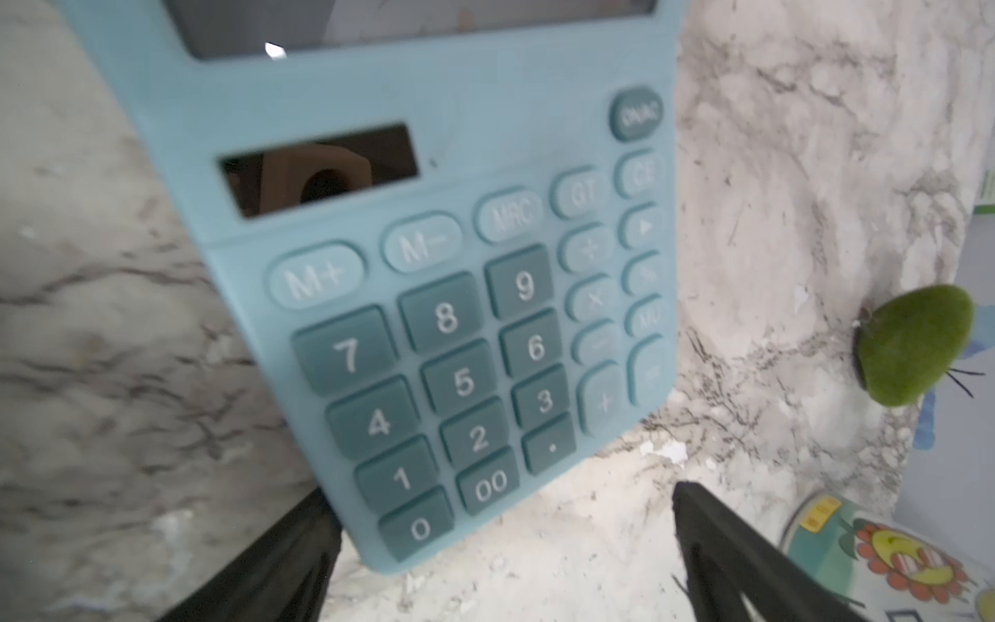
Query: Find the left/right offset of the light-blue calculator at (431, 322) relative to the tips of the gripper. Reply in plain English.
Result: To be in line with the light-blue calculator at (431, 322), the fingertips should slide 0.014 meters left.
Query: I want to point straight at the light-blue calculator at (431, 322). In my camera view, up or down? Reply in plain English.
Result: For the fingers to point right at the light-blue calculator at (431, 322), the wrist-cam view says move up.
